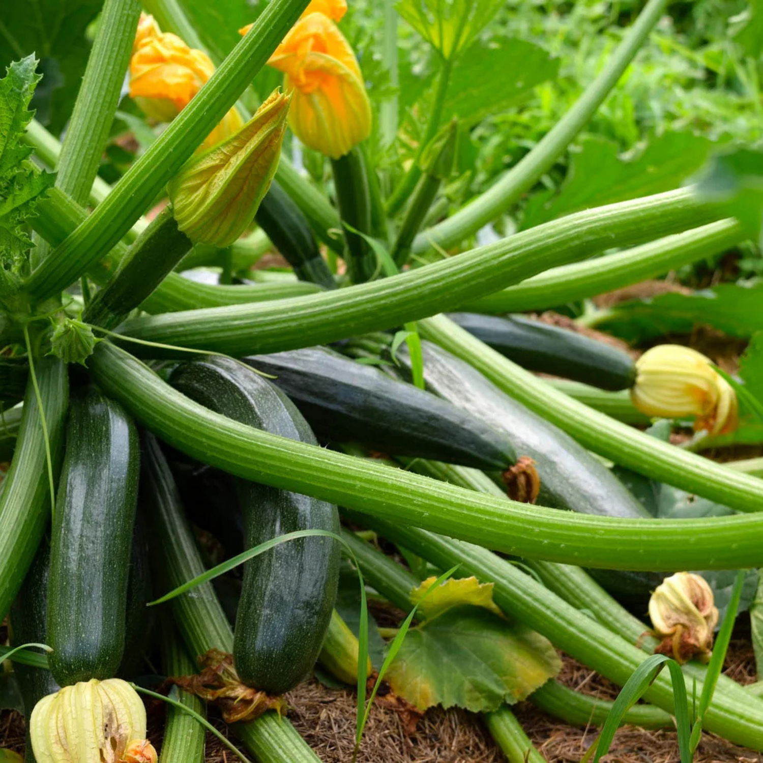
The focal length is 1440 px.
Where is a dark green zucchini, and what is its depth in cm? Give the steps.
Position in the image: (271, 514)
Opposite edges: (239, 362), (298, 680)
Size in the image = sqrt((298 - 239)**2 + (680 - 362)**2) = 323 px
True size ~ 18.2 cm
Depth = focal length * true size / size in the image = 1440 * 18.2 / 323 = 81.1 cm
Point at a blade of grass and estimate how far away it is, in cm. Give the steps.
Position in the image: (718, 658)
Opposite edges: (692, 752), (742, 570)
Size in the image = sqrt((742 - 692)**2 + (752 - 570)**2) = 189 px
True size ~ 10.4 cm
Depth = focal length * true size / size in the image = 1440 * 10.4 / 189 = 79.2 cm
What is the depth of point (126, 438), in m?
0.838
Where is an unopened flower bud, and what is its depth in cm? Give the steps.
Position in the image: (230, 178)
Opposite edges: (188, 237), (289, 97)
Size in the image = sqrt((289 - 188)**2 + (237 - 97)**2) = 173 px
True size ~ 9.5 cm
Depth = focal length * true size / size in the image = 1440 * 9.5 / 173 = 79.1 cm
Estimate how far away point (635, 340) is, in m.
1.474
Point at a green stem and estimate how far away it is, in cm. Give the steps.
Position in the image: (422, 285)
Opposite edges: (124, 330), (710, 211)
Size in the image = sqrt((710 - 124)**2 + (330 - 211)**2) = 598 px
True size ~ 36.1 cm
Depth = focal length * true size / size in the image = 1440 * 36.1 / 598 = 86.9 cm
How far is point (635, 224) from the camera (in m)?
0.858
